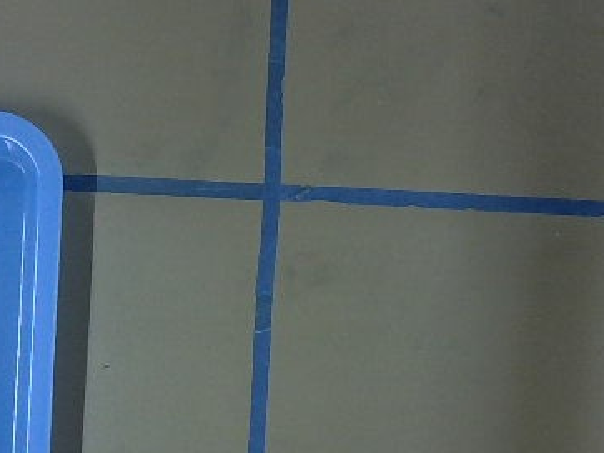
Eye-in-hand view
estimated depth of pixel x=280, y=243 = 0.469 meters
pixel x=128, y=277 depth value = 0.457 meters
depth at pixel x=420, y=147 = 0.477 meters
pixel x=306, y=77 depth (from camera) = 0.465 meters
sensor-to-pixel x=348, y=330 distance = 0.478 meters
